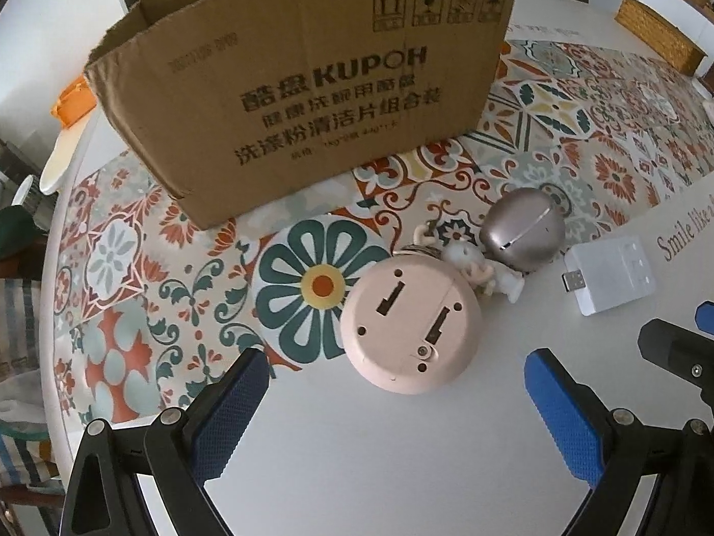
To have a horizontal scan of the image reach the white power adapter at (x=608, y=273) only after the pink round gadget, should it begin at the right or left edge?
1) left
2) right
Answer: 1) left
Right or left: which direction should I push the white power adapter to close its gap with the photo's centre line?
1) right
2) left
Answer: 2) left
